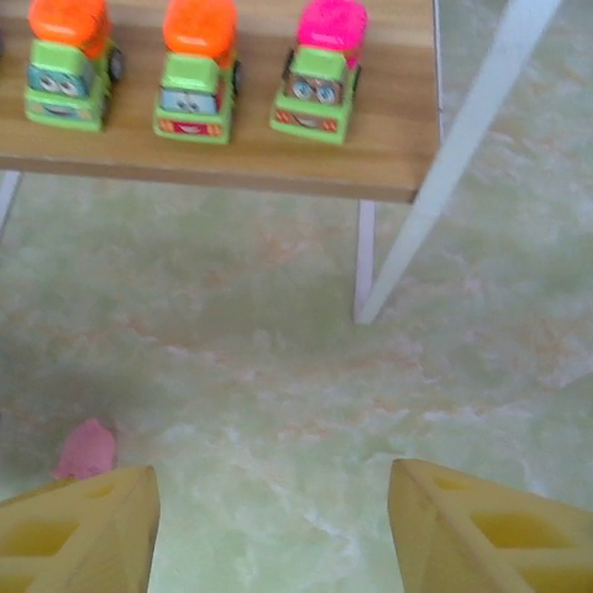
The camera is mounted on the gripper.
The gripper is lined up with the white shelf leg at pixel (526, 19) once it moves 6.2cm right and 8.5cm up.
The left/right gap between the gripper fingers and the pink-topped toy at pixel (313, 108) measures 1.6cm right.
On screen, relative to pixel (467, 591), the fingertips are higher.
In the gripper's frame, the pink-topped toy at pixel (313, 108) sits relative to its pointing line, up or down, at 6.1cm up.
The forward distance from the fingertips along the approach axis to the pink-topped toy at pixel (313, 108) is 12.5cm.
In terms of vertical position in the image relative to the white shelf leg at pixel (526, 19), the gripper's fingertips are further down.
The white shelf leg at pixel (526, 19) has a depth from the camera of 11.7cm.
